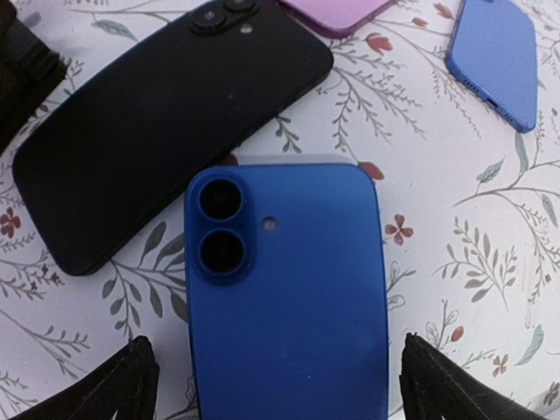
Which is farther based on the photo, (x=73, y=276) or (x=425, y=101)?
(x=425, y=101)

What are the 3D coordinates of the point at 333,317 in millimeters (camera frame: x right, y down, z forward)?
(19, 39, 97)

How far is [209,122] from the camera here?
0.109m

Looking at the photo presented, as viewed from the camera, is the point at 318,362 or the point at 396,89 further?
the point at 396,89

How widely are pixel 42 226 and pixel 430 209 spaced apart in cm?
16.2

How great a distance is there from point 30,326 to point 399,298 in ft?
0.515

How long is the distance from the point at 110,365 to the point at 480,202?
162 millimetres

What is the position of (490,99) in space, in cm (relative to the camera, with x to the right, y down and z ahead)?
(11.9, -5.9, 13.1)

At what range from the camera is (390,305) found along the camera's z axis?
107 mm

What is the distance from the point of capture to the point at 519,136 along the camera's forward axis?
13.3cm

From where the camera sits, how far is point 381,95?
0.127 metres

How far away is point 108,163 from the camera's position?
10.2 cm

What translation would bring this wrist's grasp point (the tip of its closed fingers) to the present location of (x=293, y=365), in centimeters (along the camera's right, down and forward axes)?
(0.5, 0.3, -0.1)

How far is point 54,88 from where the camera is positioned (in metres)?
0.113

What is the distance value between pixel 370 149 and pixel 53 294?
0.481 ft

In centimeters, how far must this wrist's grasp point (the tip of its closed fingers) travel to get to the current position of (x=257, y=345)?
0.8

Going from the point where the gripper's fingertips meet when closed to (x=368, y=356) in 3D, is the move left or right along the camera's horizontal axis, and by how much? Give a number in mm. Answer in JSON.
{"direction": "right", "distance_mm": 33}

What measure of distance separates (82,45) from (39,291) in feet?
0.407

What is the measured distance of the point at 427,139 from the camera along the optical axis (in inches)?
4.89

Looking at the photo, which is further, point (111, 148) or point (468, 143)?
point (468, 143)

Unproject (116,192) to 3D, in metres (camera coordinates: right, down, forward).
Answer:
(-0.060, -0.005, 0.100)

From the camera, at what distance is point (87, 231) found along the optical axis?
0.315 feet

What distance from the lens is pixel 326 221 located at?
0.104 m

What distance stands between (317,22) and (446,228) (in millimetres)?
114

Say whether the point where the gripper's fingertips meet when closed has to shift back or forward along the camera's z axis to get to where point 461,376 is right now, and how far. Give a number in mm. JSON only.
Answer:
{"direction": "back", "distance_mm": 32}
